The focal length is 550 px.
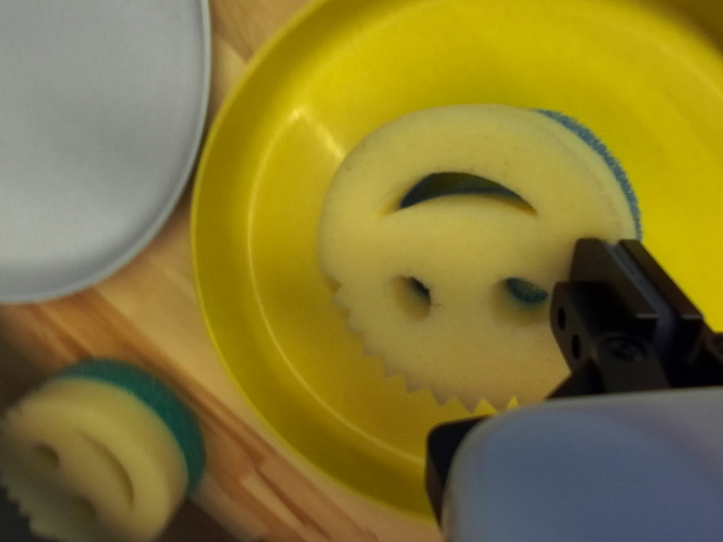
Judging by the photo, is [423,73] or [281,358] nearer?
[423,73]

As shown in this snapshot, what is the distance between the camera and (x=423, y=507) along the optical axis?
0.854 feet

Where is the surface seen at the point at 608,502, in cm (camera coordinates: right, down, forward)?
(2.9, 2.7, 6.4)

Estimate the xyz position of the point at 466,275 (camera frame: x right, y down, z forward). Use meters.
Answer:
(0.031, 0.001, 0.163)

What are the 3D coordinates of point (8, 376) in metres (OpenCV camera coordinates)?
(-0.198, 0.060, 0.319)

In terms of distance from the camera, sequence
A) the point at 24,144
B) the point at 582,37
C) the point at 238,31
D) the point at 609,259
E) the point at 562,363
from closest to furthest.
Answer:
the point at 609,259, the point at 562,363, the point at 582,37, the point at 238,31, the point at 24,144

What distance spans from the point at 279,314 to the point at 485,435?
0.19 meters

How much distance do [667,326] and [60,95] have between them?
0.25 m

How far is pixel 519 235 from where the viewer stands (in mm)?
152

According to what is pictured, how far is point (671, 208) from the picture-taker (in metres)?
0.20

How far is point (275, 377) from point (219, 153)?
0.356 feet

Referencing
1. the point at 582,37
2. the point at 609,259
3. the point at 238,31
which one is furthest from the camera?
the point at 238,31

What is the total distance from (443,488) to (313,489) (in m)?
0.23

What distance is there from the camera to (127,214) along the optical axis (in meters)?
0.26

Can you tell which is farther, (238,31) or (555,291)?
(238,31)

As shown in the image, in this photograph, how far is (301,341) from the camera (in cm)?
26.2

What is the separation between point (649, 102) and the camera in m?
0.19

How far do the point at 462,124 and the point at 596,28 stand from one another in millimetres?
82

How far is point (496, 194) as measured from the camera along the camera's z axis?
15.4 centimetres

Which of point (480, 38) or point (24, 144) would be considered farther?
point (24, 144)

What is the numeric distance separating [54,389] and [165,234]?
0.09 meters

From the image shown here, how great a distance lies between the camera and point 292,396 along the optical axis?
0.27 m

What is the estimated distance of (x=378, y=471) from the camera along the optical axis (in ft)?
0.88
